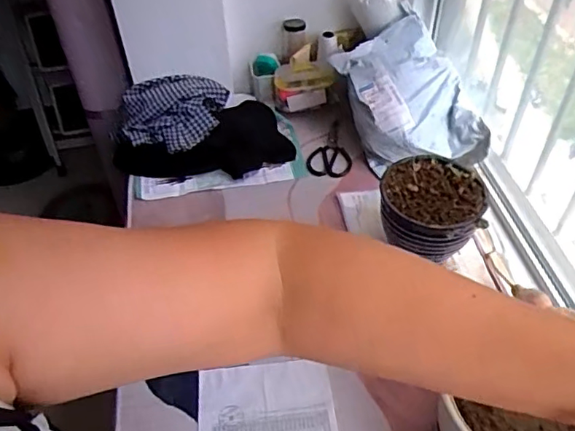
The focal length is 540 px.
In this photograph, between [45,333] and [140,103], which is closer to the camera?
[45,333]

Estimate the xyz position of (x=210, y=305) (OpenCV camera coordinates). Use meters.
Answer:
(-0.041, 0.048, 0.292)

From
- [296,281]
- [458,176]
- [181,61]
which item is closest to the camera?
[296,281]

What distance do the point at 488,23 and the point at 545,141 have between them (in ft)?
1.05

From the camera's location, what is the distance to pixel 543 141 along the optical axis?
3.661 ft

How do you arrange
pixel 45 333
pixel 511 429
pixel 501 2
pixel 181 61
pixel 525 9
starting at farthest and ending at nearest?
pixel 181 61
pixel 501 2
pixel 525 9
pixel 511 429
pixel 45 333

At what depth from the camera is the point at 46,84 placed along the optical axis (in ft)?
6.65

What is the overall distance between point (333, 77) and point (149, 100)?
43.9 centimetres

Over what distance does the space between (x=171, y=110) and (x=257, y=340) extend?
1017 millimetres

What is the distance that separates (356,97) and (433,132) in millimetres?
187

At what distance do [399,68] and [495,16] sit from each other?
258 mm

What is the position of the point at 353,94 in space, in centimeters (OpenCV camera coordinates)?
(14.0, -25.9, 115.6)

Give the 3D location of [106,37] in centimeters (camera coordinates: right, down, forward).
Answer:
(-46.2, -45.3, 138.0)

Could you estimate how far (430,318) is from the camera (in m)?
0.29

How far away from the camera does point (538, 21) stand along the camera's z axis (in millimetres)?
1086

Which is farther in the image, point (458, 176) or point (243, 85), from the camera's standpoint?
point (243, 85)

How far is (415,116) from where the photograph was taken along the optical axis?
1161mm

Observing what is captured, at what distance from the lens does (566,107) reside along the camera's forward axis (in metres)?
1.02

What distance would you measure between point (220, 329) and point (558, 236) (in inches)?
38.53

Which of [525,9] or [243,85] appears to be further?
[243,85]

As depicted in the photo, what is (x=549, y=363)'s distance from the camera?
0.867 feet

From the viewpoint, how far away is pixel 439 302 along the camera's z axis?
0.29m

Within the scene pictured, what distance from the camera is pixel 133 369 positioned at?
0.927ft
